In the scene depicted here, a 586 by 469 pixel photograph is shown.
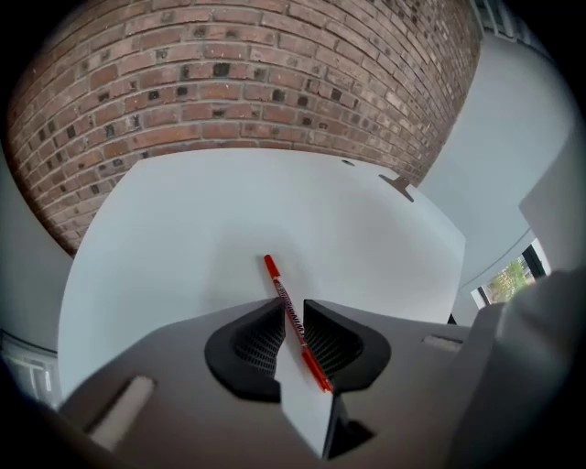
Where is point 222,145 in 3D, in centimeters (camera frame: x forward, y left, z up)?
(37.9, 22.3, 28.3)

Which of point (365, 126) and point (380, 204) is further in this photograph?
point (365, 126)

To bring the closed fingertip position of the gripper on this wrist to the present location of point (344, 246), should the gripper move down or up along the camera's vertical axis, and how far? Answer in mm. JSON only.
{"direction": "up", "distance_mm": 31}

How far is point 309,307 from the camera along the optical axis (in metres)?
0.093

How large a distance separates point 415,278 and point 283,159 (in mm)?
428

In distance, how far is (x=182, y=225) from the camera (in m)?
0.164

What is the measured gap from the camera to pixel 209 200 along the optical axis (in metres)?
0.207

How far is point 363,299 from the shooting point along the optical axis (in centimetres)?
15.3

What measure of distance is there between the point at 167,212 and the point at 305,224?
0.219m

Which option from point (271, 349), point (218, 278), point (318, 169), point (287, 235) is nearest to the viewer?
point (271, 349)

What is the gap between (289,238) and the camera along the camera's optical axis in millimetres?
191

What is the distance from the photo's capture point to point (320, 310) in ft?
0.273

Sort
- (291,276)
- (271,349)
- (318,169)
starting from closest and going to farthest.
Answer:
(271,349)
(291,276)
(318,169)

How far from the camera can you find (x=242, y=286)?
0.135 meters

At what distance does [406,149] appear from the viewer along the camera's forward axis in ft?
2.193

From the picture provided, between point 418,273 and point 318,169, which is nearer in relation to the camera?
point 418,273

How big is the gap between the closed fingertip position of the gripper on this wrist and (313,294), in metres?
0.042

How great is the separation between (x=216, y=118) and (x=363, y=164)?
618 millimetres

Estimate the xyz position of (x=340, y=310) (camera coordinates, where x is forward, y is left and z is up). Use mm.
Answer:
(81, -32, -52)

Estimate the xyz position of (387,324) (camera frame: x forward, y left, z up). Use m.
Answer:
(0.057, -0.051, -0.050)

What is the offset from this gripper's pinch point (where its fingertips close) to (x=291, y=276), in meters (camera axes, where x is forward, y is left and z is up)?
(0.045, 0.008, 0.003)

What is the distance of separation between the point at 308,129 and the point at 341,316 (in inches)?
22.16

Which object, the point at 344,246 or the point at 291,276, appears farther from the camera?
the point at 344,246

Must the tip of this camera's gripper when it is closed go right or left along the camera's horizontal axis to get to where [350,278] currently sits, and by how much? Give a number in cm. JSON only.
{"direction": "right", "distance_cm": 6.9}

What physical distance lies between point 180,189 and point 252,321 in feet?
0.872

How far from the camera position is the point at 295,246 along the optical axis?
0.184 metres

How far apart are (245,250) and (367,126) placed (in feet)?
2.347
